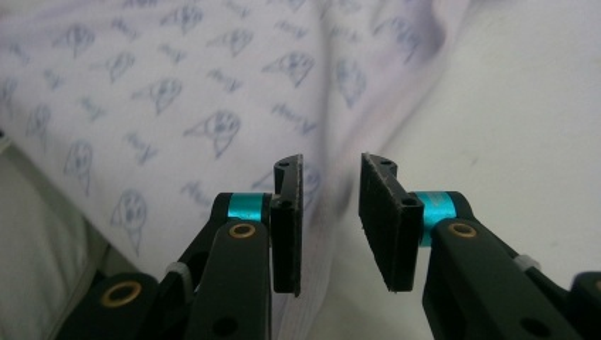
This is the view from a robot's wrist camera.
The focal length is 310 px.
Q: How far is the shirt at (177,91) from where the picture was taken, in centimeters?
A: 18.0 centimeters
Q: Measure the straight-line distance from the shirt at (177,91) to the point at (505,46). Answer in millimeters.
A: 190 millimeters
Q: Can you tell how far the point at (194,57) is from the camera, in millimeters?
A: 197 millimeters
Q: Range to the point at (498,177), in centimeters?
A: 12.8 centimeters
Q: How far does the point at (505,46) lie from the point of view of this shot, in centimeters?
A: 17.4 centimeters
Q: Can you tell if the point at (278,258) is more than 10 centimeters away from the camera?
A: no
